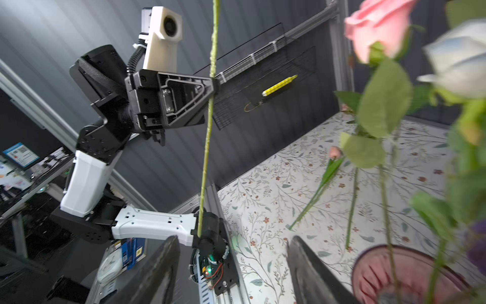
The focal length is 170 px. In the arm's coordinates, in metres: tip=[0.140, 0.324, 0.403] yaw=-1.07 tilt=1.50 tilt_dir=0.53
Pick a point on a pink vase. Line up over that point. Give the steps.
Pink vase: pixel (372, 280)
Where the gripper would land: below the picture
Error right in the picture ~ 0.098 m
Error up in the picture ~ 0.044 m
Picture right, in the arm's axes = (cos(yaw), sin(yaw)) = (cos(-1.07), sin(-1.07)) = (0.480, -0.877)
Picture up, in the arm's axes = (-sin(yaw), cos(yaw)) = (0.877, 0.480)
Move = error right * picture right + error up * picture up = 0.098 * (0.480, -0.877) + 0.044 * (0.877, 0.480) = (0.086, -0.065) m
Target = tip + move = (0.140, 0.324) + (0.086, -0.065) = (0.226, 0.259) m
Length of the move = sqrt(0.086**2 + (-0.065)**2) = 0.108 m
Lined up before the move (within 0.02 m)? 0.108 >= 0.02, so no
